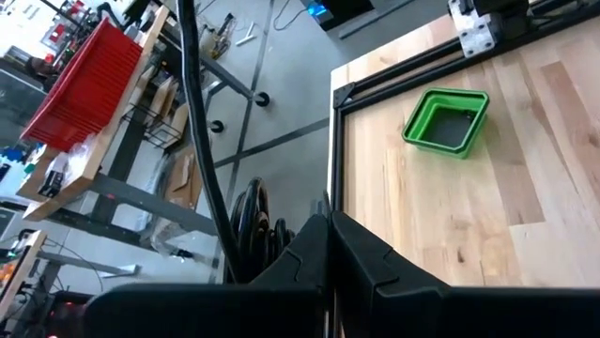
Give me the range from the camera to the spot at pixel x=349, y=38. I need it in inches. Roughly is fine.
89 in
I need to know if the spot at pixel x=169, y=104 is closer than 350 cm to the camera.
yep
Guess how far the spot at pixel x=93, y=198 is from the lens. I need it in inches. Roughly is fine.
72 in
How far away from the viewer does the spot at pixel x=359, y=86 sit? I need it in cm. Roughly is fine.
75 cm
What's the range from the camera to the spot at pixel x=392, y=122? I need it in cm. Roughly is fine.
66 cm
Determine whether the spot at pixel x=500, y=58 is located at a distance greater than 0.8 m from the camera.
nope
